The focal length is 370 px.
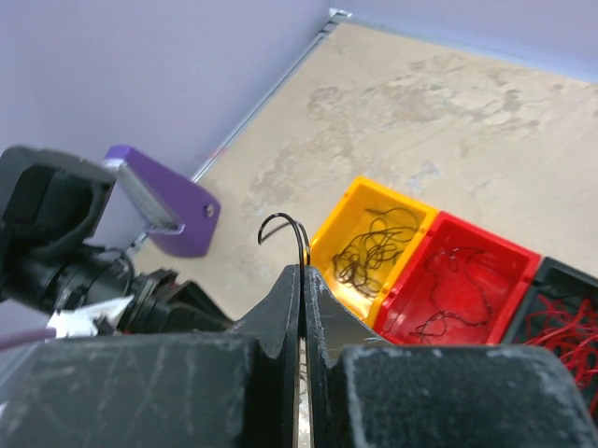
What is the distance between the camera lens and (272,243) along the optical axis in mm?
588

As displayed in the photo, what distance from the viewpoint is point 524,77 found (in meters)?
0.593

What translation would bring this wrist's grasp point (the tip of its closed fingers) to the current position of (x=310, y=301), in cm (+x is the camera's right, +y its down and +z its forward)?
(0.3, 0.2, -4.5)

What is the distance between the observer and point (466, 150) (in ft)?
1.850

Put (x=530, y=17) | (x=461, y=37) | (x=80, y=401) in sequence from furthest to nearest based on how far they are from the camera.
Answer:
(x=461, y=37) → (x=530, y=17) → (x=80, y=401)

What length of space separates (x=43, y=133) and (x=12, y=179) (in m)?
0.342

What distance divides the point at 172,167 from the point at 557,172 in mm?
644

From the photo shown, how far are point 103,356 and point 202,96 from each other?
0.727 meters

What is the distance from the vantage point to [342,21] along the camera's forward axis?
0.798m

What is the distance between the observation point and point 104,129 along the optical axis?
1.898 ft

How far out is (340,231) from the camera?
0.517 meters

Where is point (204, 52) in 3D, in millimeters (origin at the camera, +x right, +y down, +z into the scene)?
(-181, -315, 648)

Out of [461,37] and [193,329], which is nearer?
[193,329]

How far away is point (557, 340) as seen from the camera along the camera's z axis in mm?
390

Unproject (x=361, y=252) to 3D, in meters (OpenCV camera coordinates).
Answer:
(0.079, 0.033, 0.531)

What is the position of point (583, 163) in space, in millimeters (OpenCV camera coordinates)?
(386, -92, 505)

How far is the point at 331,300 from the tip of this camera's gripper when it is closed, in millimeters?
47

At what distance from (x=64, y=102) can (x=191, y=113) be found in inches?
8.45

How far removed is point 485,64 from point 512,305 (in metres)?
0.448

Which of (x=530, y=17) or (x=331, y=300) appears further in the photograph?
(x=530, y=17)

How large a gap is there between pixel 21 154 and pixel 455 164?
1.726 feet

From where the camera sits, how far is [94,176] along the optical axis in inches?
10.79

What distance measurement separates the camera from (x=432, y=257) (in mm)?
482

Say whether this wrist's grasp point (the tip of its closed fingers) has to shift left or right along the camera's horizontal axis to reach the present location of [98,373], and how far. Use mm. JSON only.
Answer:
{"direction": "left", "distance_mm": 17}

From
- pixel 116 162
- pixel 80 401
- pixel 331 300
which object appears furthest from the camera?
pixel 116 162

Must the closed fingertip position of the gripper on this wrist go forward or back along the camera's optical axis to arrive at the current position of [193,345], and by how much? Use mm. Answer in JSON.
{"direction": "back", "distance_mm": 116}

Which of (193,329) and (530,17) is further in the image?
(530,17)
